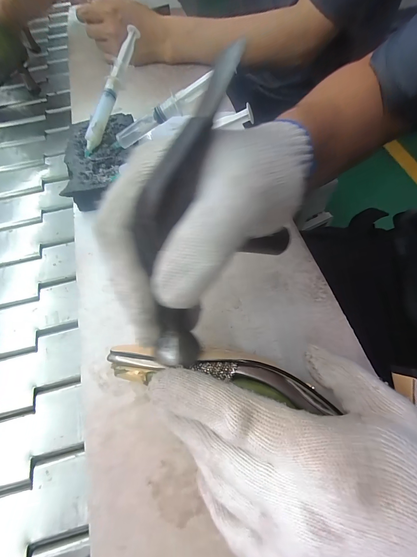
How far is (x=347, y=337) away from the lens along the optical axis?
0.794 ft

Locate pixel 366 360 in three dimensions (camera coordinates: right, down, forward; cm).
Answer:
(14.4, 7.5, 23.5)

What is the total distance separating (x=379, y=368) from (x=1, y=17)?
0.793 meters

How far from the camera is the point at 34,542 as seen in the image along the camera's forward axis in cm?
22.1

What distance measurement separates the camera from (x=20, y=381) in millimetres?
280

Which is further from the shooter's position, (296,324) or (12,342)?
(12,342)

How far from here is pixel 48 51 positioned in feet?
2.018

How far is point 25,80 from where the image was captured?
1.702ft

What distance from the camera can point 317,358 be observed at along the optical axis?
0.174 m

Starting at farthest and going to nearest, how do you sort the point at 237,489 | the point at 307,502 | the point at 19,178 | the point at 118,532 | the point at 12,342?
the point at 19,178 → the point at 12,342 → the point at 118,532 → the point at 237,489 → the point at 307,502

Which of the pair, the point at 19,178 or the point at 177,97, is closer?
the point at 177,97

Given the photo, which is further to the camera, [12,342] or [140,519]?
[12,342]

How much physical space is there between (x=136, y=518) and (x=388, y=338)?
12.72 inches

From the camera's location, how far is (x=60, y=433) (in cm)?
25.6

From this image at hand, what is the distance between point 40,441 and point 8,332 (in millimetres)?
131

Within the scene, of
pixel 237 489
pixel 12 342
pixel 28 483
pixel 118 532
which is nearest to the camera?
pixel 237 489

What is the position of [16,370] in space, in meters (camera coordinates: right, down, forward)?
(-0.212, 0.102, 0.285)

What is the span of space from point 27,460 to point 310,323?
0.987ft

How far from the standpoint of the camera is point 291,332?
0.244 meters

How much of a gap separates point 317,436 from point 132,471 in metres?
0.155

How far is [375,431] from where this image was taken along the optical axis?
119 millimetres

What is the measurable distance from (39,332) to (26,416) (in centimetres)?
8.8

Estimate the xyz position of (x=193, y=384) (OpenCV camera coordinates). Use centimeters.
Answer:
(-0.8, 5.5, 13.4)
